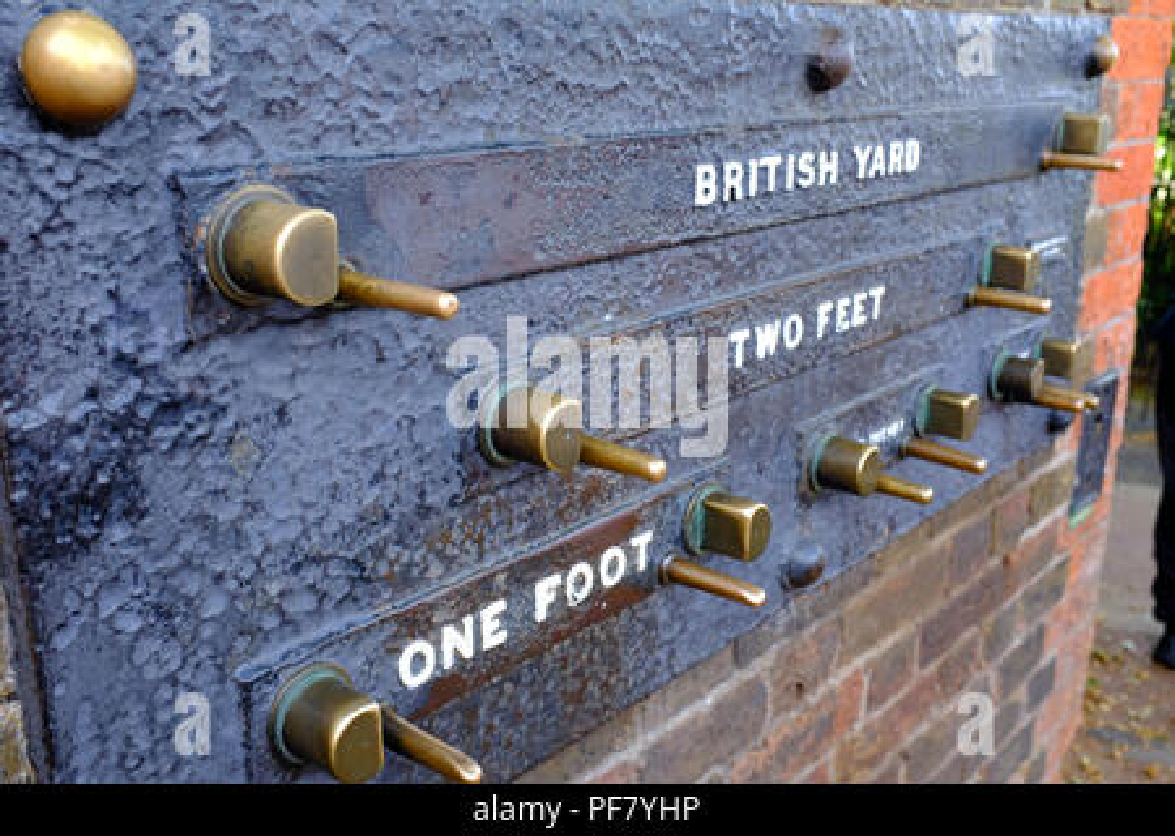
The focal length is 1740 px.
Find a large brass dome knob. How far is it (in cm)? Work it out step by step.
Pixel: (79, 69)
Opposite edges: (35, 27), (121, 111)
Span in the image = √((121 − 35)² + (111 − 27)²) = 120 px
Physical span ≈ 4.0 cm
Depth = focal length × physical span ÷ span in the image = 1740 × 4.0 ÷ 120 = 58.0 cm
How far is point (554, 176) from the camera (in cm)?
75.9
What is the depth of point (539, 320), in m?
0.771
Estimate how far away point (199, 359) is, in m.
0.646
